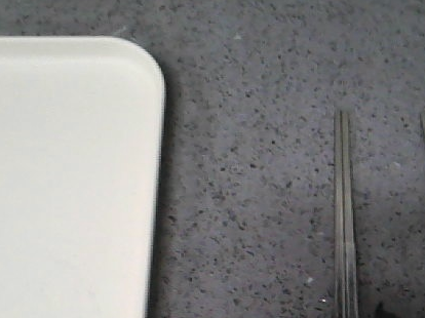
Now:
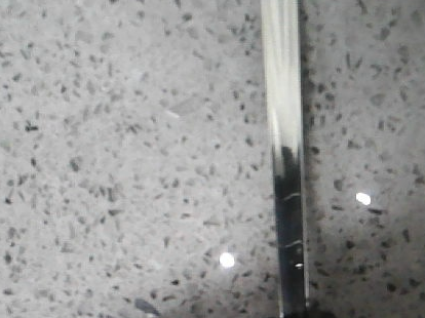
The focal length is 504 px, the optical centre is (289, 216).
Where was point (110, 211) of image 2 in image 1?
[365, 203]
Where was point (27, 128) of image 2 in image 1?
[328, 163]
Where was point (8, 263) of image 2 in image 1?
[313, 222]
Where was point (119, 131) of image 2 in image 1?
[371, 168]
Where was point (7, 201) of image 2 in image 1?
[316, 194]
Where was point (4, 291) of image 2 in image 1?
[310, 236]
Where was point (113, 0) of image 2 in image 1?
[372, 114]
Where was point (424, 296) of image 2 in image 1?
out of view
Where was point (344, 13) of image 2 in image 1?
out of view
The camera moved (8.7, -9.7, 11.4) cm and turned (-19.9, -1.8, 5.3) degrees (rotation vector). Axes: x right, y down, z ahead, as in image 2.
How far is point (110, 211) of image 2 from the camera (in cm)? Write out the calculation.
Same point in image 1: (365, 203)
Lens distortion: small
With the camera's turn undone = (365, 203) rotated by (19.9, 1.8, -5.3) degrees = (378, 10)
Shift in x = 378 − 110 = 268 px
Pixels from centre = 378 − 289 = 89 px
Depth = (focal length × move right − pixels from centre × move ahead) ÷ shift = (504 × 8.7 − 89 × 11.4) ÷ 268 = (4384.8 − 1014.6) ÷ 268 = 3370.2 ÷ 268 = 12.6 cm
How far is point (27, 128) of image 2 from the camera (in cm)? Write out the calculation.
Same point in image 1: (328, 163)
Lens distortion: small
With the camera's turn undone = (328, 163) rotated by (19.9, 1.8, -5.3) degrees = (335, -34)
Shift in x = 335 − 27 = 308 px
Pixels from centre = 335 − 289 = 46 px
Depth = (focal length × move right − pixels from centre × move ahead) ÷ shift = (504 × 8.7 − 46 × 11.4) ÷ 308 = (4384.8 − 524.4) ÷ 308 = 3860.4 ÷ 308 = 12.5 cm
